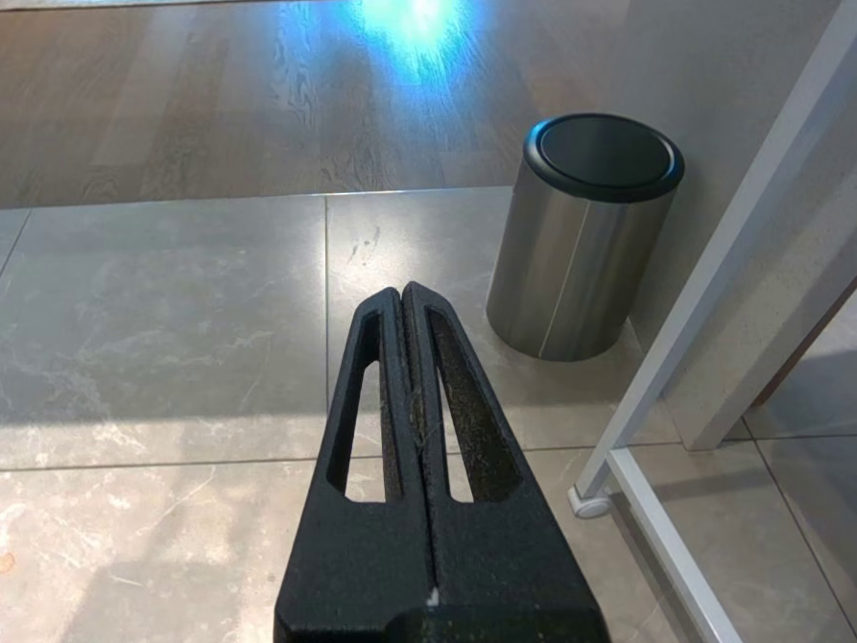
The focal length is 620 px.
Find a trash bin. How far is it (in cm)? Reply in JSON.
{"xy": [600, 177], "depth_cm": 76.1}
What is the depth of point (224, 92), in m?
1.44
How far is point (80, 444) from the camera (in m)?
0.86
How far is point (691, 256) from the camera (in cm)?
79.5
